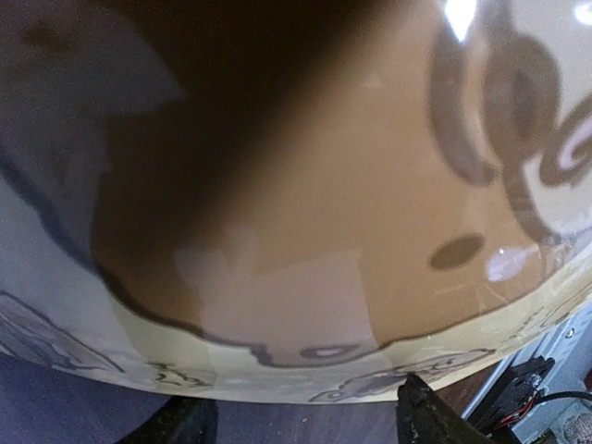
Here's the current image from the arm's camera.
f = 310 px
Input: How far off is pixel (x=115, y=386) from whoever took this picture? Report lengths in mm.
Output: Roughly 101 mm from the viewpoint.
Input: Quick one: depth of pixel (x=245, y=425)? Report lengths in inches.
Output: 5.0 in from the camera.
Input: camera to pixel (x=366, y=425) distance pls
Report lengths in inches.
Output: Pixel (x=366, y=425) sits about 6.1 in away.
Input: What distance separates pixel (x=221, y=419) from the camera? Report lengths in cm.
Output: Maybe 12.2 cm.
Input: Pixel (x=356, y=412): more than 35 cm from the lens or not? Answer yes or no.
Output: no
